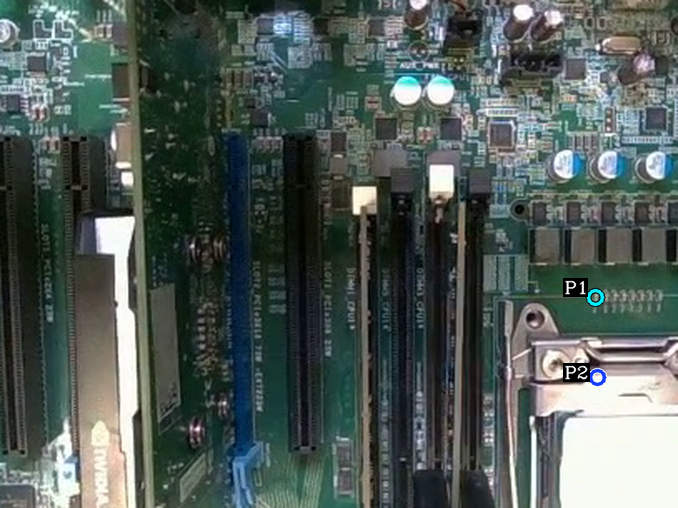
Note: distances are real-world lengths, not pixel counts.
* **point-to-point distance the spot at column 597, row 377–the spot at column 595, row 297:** 0.024 m
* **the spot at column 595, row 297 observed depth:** 0.187 m
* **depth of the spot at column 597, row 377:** 0.183 m
